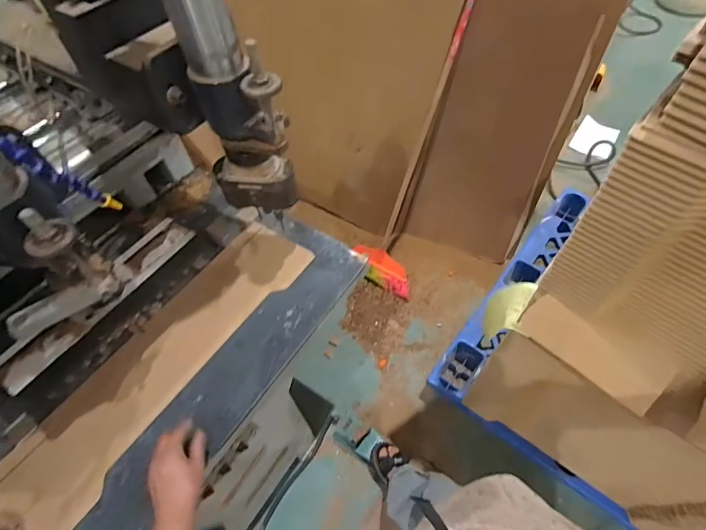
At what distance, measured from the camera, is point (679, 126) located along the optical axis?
44.7 centimetres

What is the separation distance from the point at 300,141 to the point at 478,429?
1.362 m

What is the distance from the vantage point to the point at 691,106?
42.9 cm

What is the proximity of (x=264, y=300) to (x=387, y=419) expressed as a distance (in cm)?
85.0

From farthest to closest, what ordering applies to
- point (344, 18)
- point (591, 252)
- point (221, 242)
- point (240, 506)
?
1. point (344, 18)
2. point (240, 506)
3. point (221, 242)
4. point (591, 252)

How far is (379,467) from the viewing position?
1299 millimetres

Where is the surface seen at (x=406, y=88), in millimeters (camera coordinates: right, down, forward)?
(236, -765, 1763)

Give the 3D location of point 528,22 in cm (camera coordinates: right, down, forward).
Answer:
(73.6, -101.4, 167.8)

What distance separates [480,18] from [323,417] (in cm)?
178.7

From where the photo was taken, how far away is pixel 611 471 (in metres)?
1.655

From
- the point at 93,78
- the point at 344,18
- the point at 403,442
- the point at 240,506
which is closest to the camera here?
the point at 93,78

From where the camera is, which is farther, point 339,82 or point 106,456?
point 339,82

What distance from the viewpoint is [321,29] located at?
168.0cm

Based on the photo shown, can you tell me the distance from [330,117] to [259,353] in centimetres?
128.2

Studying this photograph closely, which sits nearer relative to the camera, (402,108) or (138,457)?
(138,457)

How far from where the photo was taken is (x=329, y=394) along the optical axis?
1.579 m

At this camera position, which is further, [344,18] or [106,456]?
[344,18]

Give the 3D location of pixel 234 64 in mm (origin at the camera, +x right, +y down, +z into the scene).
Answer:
(-166, -281, 585)

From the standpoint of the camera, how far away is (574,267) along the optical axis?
2.205ft

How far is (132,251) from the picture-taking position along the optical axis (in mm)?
735

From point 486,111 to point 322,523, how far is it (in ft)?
5.915

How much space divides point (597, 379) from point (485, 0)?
166.5cm

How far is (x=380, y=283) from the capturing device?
178.7 cm
